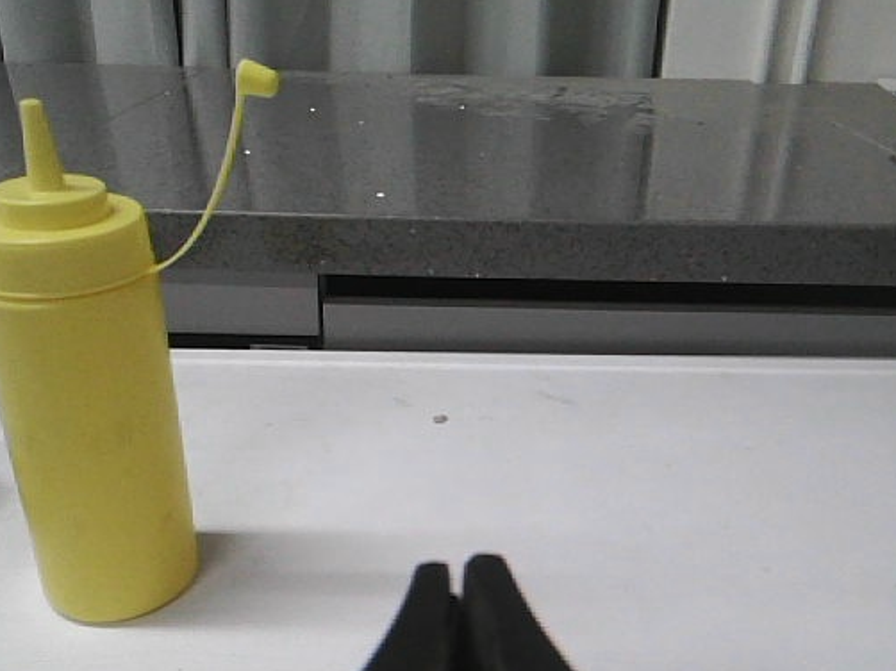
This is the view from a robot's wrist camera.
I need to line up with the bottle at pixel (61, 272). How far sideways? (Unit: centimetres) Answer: left 13.5 centimeters
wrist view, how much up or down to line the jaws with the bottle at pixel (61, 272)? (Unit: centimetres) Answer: up 0.4 centimeters
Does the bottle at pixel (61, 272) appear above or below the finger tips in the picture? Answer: above
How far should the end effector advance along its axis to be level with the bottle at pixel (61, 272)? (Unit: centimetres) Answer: about 18.7 centimeters
